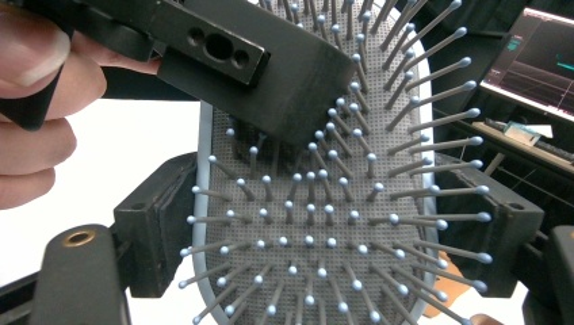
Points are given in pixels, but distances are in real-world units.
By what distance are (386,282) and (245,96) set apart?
0.06 metres

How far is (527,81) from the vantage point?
130.7cm

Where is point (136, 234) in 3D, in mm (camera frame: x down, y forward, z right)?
(16, 64, -33)

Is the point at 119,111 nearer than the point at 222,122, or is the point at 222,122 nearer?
the point at 222,122

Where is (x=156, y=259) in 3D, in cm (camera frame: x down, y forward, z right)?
(2.2, 6.7, -3.0)

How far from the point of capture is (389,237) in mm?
80

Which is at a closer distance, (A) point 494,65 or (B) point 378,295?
(B) point 378,295

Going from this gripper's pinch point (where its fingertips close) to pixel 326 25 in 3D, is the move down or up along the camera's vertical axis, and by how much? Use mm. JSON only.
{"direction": "up", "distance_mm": 48}

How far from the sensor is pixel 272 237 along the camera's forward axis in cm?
8.1

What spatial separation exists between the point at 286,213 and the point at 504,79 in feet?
5.43

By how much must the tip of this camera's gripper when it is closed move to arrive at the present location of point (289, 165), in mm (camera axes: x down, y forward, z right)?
(-6, -29, -8)

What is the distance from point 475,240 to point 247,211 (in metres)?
0.06

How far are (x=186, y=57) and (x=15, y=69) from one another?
3.8 cm

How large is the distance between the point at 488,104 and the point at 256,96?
2.04 meters

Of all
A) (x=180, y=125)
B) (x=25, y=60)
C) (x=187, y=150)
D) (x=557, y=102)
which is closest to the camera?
(x=25, y=60)

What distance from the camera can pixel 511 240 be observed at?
67mm

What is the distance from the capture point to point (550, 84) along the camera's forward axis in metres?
1.27

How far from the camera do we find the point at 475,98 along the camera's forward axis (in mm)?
1686

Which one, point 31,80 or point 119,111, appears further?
point 119,111

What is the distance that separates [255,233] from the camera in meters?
0.08

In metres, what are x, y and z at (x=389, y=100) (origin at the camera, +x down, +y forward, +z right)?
(-0.018, 0.084, 0.029)

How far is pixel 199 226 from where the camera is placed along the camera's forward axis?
0.08 m

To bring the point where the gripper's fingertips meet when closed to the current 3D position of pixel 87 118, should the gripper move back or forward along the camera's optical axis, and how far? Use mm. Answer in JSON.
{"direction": "forward", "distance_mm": 222}

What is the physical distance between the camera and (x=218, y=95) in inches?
2.88

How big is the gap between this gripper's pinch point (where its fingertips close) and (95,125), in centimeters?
31.5

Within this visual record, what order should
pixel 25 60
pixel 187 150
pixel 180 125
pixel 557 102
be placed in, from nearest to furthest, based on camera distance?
pixel 25 60 < pixel 187 150 < pixel 180 125 < pixel 557 102

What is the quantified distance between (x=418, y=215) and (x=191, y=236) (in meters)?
0.06
